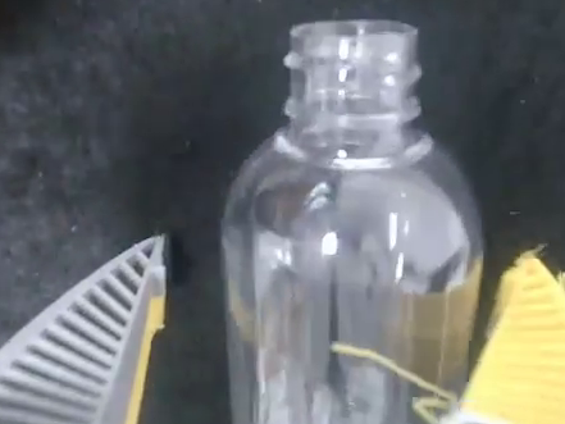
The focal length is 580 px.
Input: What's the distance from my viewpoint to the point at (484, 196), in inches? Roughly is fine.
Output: It's 5 inches away.
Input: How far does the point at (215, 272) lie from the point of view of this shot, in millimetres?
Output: 123 millimetres.
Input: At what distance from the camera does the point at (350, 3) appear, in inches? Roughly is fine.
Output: The depth is 4 inches.
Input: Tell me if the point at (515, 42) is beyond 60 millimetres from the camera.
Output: Yep
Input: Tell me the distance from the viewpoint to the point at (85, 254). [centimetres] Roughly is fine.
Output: Roughly 12 centimetres.
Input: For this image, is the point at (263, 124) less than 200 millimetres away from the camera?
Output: Yep
